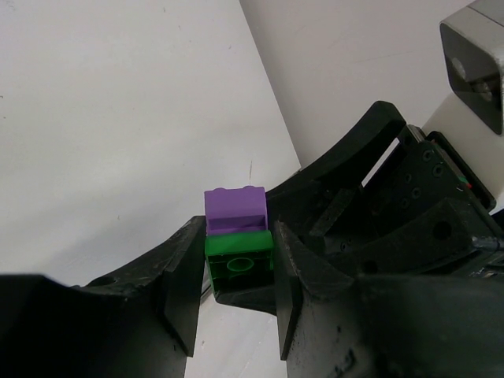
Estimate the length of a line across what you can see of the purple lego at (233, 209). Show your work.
Actual size: about 3.1 cm
Opposite edges: (206, 212), (266, 207)
Size in the image = sqrt((266 - 206)^2 + (212 - 207)^2) = 60 px
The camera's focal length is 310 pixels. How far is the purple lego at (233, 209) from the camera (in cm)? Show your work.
Distance = focal length * actual size / size in the image = 310 * 3.1 / 60 = 16.0 cm
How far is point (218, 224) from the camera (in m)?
0.16
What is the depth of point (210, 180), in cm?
55.1
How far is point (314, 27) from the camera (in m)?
0.75
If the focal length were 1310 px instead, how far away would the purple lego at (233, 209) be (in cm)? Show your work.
Distance = focal length * actual size / size in the image = 1310 * 3.1 / 60 = 67.7 cm
